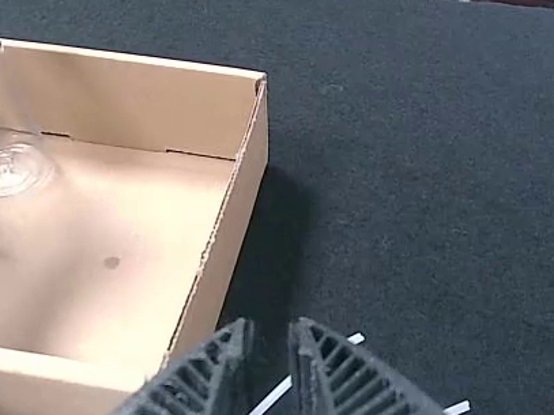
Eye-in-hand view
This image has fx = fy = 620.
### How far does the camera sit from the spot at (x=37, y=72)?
Depth: 0.317 m.

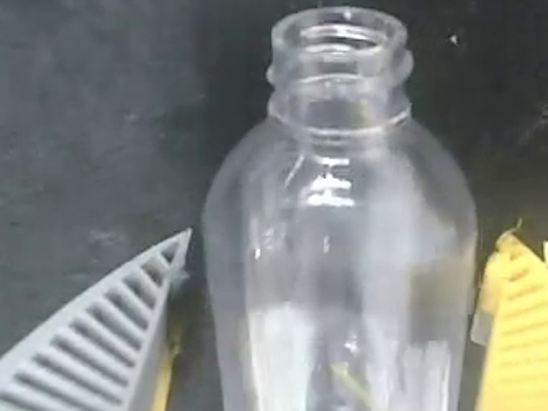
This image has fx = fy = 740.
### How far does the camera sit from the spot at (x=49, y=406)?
Depth: 0.094 m.

